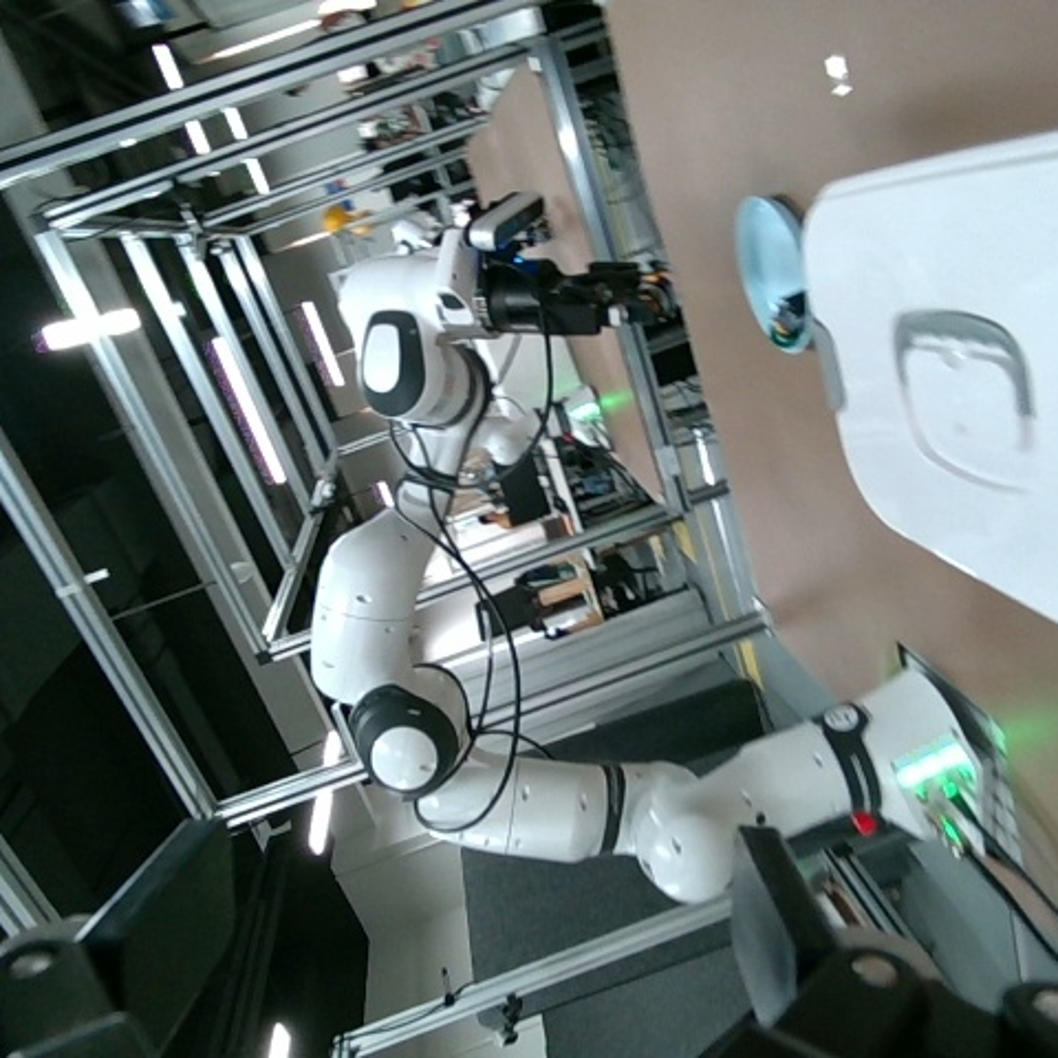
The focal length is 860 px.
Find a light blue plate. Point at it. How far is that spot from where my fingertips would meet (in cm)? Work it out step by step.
Where the fingertips would meet: pixel (489, 843), depth ≈ 16.4 cm
Light blue plate: pixel (768, 225), depth ≈ 97.3 cm
Forward = object depth − fingertip depth = 97.3 − 16.4 = 80.9 cm
Right of the fingertips ≈ 26.5 cm
Down from the fingertips ≈ -41.1 cm
Distance = √(forward² + right² + down²) = √(80.9² + 26.5² + (-41.1)²) = 94.5 cm
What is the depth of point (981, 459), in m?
0.46
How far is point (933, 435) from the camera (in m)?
0.49
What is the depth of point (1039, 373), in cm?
38.5
